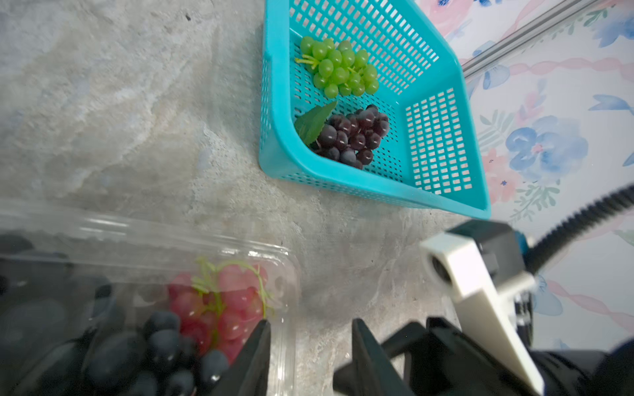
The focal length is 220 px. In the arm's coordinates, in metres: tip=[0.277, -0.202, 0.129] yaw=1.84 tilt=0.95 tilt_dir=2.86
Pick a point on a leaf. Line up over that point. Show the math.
Leaf: pixel (314, 121)
Where the gripper would land: (229, 302)
Error right in the picture ~ 0.047 m
Error up in the picture ~ 0.152 m
Picture right, in the arm's axes = (cos(yaw), sin(yaw)) = (cos(1.84), sin(1.84)) = (-0.266, 0.964)
Picture up, in the arm's axes = (-sin(yaw), cos(yaw)) = (-0.964, -0.266)
Move = error right * picture right + error up * picture up = 0.047 * (-0.266, 0.964) + 0.152 * (-0.964, -0.266) = (-0.159, 0.005) m
New position = tip + move = (0.277, -0.202) + (-0.159, 0.005) = (0.118, -0.197) m
Distance to move = sqrt((-0.159)**2 + 0.005**2) = 0.159 m
Lined up before the move (within 0.02 m)? 0.159 >= 0.02, so no
